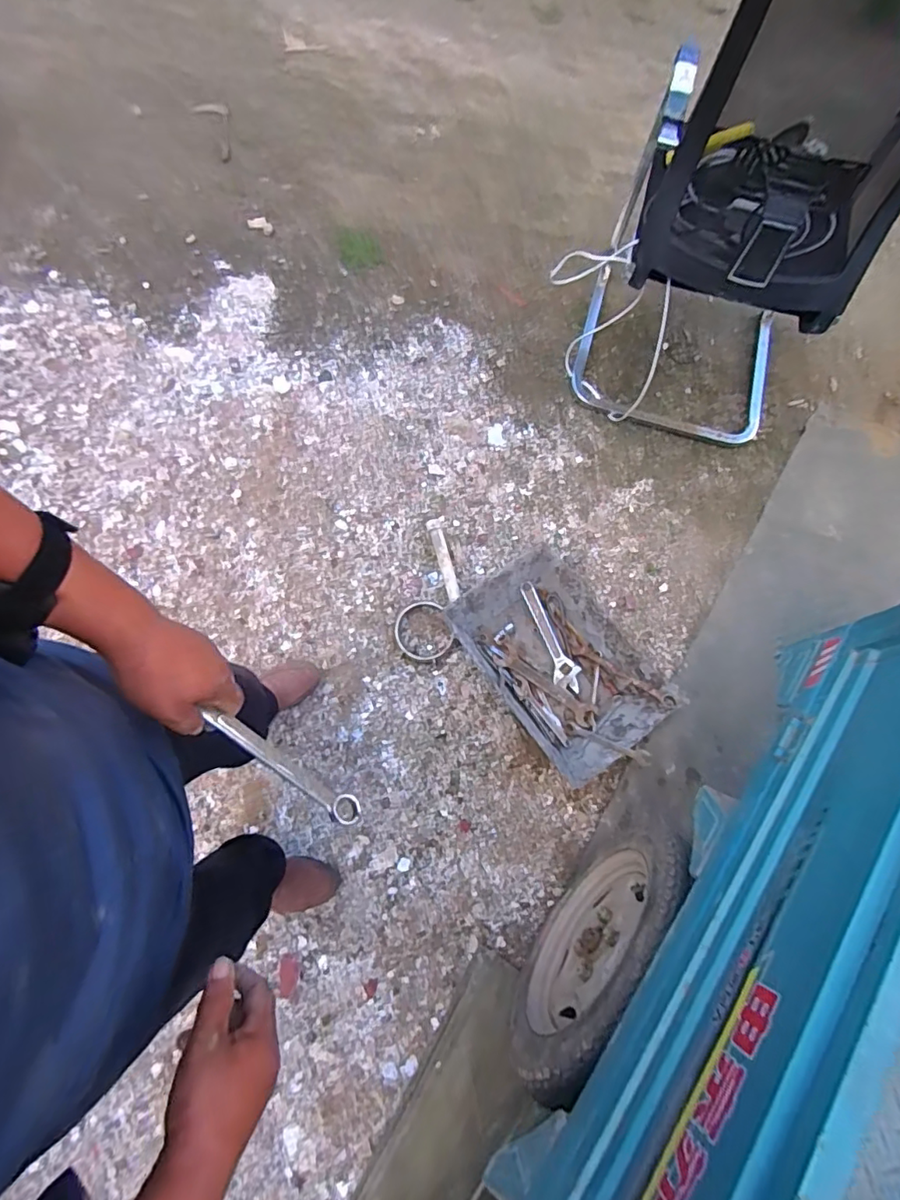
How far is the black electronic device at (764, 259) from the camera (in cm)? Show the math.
Edge pixels: (779, 224), (744, 286)
True size ≈ 13.9 cm
Apparent size = √((779 - 744)² + (286 - 224)²) = 71 px
Focal length ≈ 530 px
Distance from the camera = focal length · true size / apparent size = 530 · 13.9 / 71 = 103.8 cm
